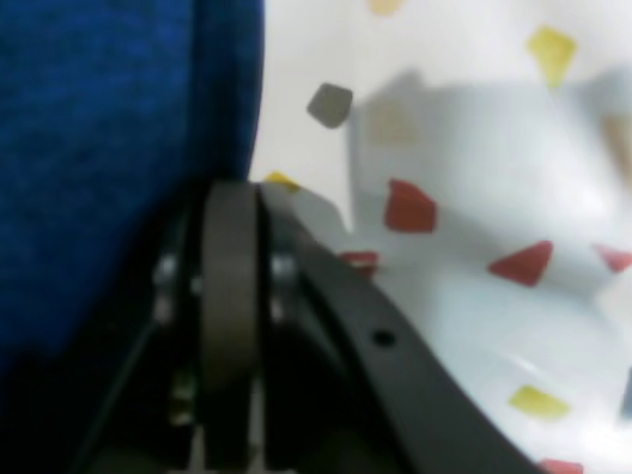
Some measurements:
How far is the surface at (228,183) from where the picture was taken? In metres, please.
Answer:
0.103 metres
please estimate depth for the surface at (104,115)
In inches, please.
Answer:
3.9 inches
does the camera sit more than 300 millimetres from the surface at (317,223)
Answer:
No
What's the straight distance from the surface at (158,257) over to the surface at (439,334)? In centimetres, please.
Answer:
4.9 centimetres
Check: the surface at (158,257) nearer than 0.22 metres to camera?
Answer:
Yes
